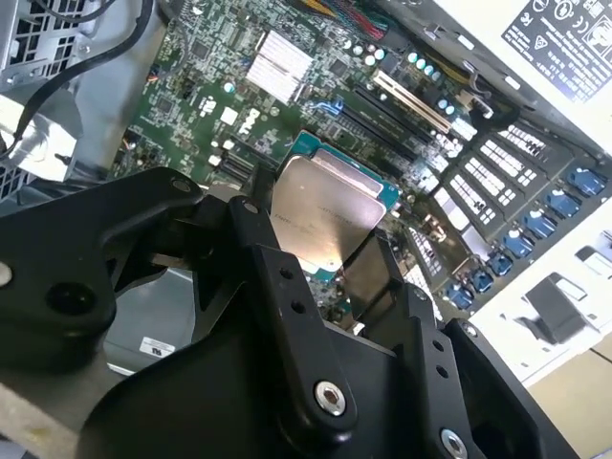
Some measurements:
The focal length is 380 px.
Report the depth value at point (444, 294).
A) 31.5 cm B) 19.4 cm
A
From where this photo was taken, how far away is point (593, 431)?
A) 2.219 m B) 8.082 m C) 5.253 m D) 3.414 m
A
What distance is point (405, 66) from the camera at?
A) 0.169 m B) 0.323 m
B
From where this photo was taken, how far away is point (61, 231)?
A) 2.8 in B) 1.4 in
A
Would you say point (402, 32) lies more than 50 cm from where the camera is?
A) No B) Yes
A
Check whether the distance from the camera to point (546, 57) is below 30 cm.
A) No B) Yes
B
